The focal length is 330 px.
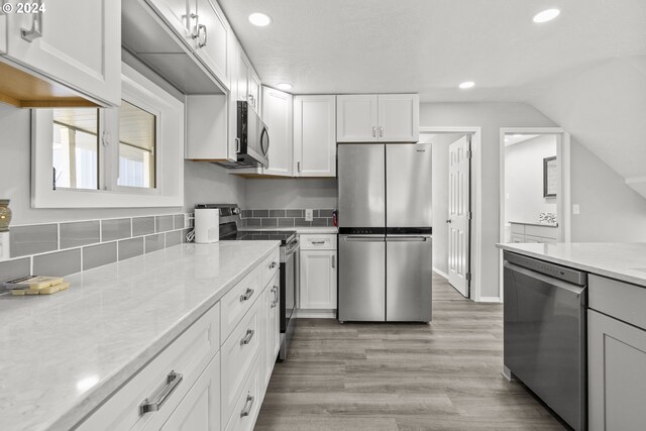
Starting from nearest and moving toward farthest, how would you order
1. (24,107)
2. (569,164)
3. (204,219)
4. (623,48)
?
(24,107) → (204,219) → (623,48) → (569,164)

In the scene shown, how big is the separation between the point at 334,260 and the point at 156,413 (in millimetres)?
2646

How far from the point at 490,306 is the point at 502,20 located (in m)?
2.82

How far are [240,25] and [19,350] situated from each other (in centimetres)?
218

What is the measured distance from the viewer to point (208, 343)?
0.93 meters

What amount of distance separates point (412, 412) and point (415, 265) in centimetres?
153

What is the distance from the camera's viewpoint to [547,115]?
3.70 metres

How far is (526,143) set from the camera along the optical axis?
550cm

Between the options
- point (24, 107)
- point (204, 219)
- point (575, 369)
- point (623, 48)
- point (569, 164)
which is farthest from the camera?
point (569, 164)

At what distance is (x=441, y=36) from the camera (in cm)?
233

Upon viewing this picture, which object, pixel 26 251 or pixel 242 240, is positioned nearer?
pixel 26 251

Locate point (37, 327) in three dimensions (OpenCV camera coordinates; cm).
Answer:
(-58, 23, 67)

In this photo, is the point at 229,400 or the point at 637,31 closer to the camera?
the point at 229,400

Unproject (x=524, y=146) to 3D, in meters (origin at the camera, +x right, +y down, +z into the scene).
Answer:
(3.40, -1.16, 5.54)

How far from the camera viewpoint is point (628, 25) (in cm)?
216

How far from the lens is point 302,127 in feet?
11.3

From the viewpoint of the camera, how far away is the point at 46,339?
61 centimetres

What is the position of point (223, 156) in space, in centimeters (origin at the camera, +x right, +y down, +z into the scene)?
(-63, -37, 209)

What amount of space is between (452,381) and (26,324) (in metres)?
2.21

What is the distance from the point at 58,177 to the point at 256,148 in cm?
137

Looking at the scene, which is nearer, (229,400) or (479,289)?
(229,400)

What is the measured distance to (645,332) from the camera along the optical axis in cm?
121

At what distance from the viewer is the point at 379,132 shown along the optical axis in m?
3.39
